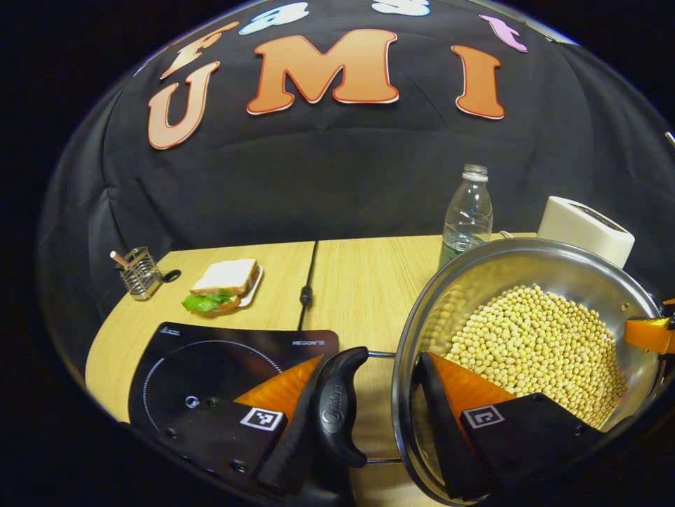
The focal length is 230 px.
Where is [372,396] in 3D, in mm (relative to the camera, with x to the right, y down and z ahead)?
(31, 176, 195)

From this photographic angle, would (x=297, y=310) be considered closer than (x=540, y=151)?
Yes

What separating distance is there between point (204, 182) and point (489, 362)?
29.79 inches

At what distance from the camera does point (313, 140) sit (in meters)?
0.477

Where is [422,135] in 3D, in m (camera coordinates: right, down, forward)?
(0.193, -0.324, 0.441)

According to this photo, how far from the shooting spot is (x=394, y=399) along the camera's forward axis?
0.275 feet

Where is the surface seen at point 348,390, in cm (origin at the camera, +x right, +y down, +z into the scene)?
(0.3, 8.0, 9.6)

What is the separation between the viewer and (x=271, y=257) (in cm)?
52.2

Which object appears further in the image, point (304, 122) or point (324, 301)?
point (304, 122)

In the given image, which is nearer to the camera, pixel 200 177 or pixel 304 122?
pixel 304 122

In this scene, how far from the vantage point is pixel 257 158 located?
1.683 ft

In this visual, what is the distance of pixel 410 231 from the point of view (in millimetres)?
634

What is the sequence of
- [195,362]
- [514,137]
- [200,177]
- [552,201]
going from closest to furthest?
[195,362]
[552,201]
[514,137]
[200,177]

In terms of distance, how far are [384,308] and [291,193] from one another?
0.413 meters

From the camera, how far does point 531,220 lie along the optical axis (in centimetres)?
57.3

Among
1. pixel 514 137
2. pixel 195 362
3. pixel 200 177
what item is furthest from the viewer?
pixel 200 177

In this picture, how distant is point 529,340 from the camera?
13.5 cm

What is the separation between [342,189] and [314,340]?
0.439 meters

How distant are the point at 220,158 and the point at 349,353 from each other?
0.631 m

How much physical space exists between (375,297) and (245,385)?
0.827 feet

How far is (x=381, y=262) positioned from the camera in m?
0.459

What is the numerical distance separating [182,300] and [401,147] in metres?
0.630

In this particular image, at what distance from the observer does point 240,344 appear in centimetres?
22.5
